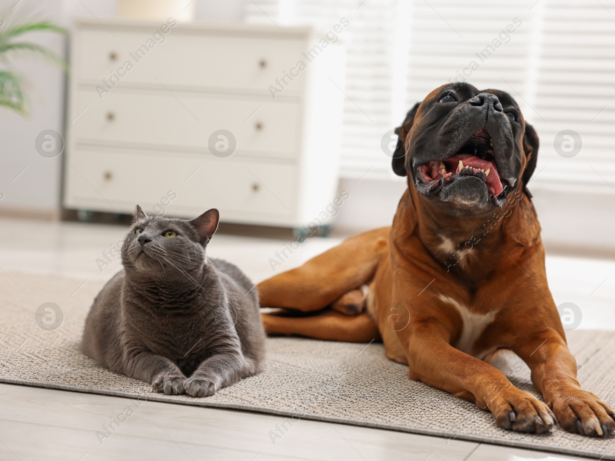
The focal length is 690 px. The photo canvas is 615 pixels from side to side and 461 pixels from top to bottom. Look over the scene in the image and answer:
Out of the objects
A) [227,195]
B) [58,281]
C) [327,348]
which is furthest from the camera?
[227,195]

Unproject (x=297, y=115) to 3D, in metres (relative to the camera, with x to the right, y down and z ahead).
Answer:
(-0.08, -0.86, 5.20)

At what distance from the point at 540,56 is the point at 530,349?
13.6 ft

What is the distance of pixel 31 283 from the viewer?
3200 mm

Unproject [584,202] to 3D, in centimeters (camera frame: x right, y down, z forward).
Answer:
(220, -22, 548)

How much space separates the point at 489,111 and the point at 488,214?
0.28 m

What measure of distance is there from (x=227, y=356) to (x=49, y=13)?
15.9ft

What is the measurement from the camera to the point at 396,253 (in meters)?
2.12

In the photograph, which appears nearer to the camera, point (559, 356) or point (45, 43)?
point (559, 356)

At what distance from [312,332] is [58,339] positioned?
0.89 meters

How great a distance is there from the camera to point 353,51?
19.2 feet

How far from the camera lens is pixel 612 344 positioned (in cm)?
261

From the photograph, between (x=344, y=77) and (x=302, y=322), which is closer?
(x=302, y=322)

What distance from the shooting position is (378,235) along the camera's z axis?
2744mm

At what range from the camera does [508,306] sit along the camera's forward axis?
6.36 feet

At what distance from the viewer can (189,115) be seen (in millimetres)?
5397

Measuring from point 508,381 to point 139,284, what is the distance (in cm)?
95

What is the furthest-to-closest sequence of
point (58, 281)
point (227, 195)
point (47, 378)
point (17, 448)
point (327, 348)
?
point (227, 195) → point (58, 281) → point (327, 348) → point (47, 378) → point (17, 448)

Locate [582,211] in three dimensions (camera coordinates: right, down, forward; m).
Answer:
(2.18, -0.15, 5.50)

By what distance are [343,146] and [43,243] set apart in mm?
2576

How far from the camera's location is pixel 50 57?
17.9ft

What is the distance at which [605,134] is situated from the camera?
532 cm

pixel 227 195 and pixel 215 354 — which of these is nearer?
pixel 215 354
